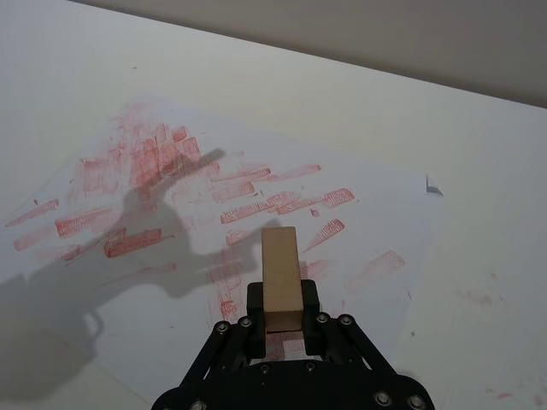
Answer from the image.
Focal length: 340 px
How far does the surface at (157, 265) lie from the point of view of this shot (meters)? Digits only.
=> 0.229
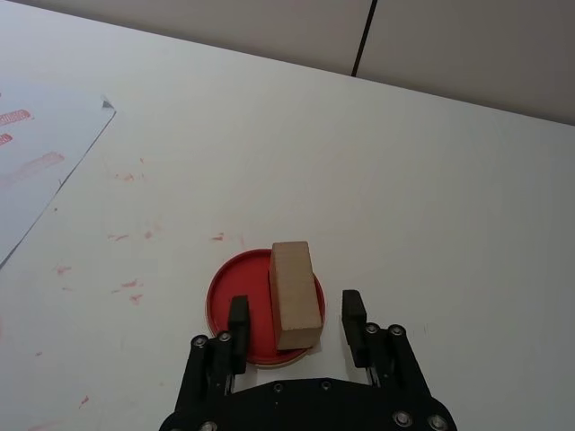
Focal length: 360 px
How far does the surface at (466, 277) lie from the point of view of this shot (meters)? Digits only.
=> 0.227
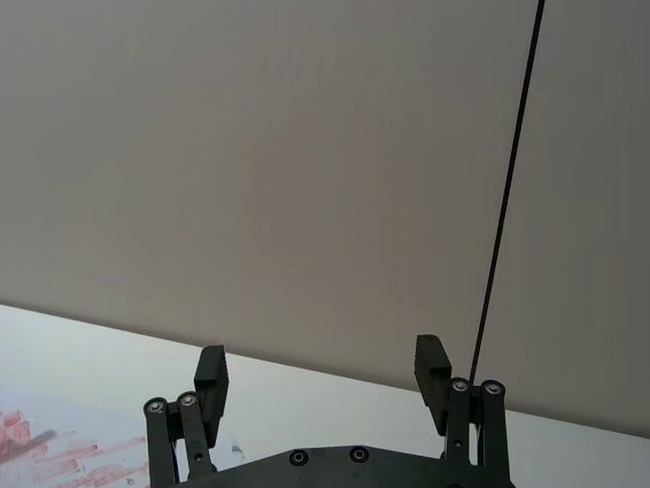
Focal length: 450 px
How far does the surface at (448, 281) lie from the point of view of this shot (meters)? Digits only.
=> 0.404
